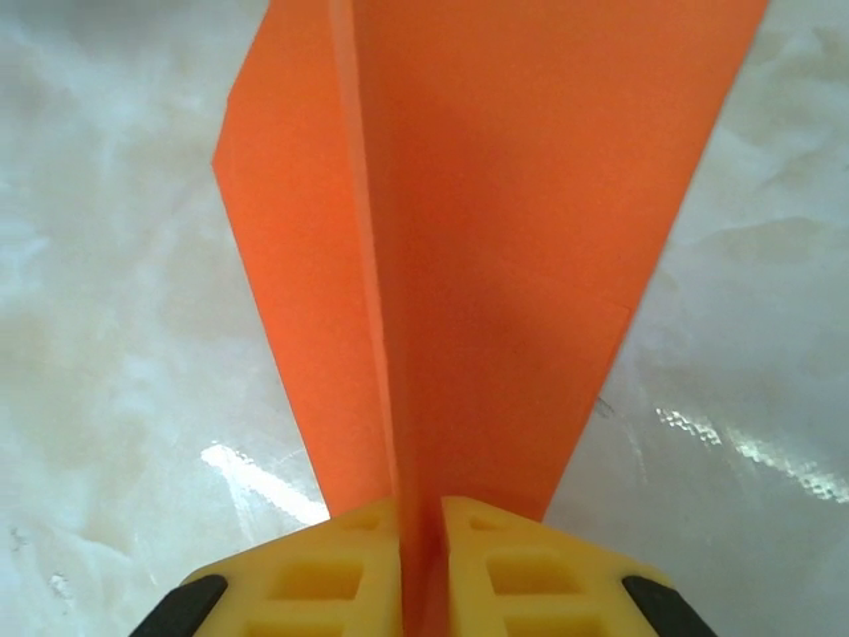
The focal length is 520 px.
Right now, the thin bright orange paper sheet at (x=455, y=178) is 2.5 inches from the gripper tips.
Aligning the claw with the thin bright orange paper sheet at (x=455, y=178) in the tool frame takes 0.2 inches right and 2.1 inches up.
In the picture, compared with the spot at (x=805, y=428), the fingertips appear lower.
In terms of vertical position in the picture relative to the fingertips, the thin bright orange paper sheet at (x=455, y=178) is further up.
